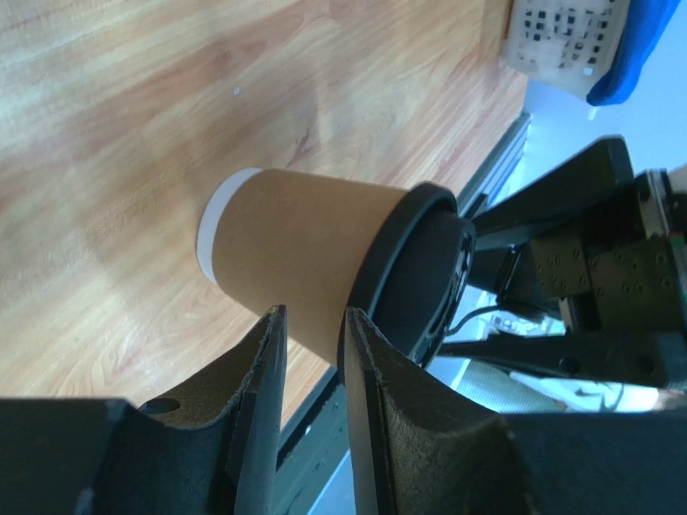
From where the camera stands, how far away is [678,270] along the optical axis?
19.1 cm

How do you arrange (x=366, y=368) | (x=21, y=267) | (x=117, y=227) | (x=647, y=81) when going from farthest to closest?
(x=647, y=81)
(x=117, y=227)
(x=21, y=267)
(x=366, y=368)

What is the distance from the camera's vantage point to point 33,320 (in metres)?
0.149

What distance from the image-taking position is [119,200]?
0.163 metres

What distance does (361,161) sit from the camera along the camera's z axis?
314 millimetres

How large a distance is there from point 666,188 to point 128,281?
22.7cm

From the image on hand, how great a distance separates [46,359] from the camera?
158 millimetres

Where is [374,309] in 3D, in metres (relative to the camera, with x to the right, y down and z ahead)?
(0.010, 0.018, 0.159)

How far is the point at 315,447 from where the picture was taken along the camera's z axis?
415 millimetres

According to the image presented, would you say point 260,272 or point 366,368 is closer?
point 366,368

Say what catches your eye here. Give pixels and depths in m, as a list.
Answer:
- cup (305, 247): 0.174 m

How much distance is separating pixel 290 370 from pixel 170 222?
0.173 m

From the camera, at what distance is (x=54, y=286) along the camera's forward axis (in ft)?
0.499

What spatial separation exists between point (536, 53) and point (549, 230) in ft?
1.025

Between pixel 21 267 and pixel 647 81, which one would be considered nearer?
pixel 21 267

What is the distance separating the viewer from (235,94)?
0.196 metres

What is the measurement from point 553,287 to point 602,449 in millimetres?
250

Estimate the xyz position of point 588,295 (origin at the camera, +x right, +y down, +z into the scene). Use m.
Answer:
(0.129, 0.020, 0.251)
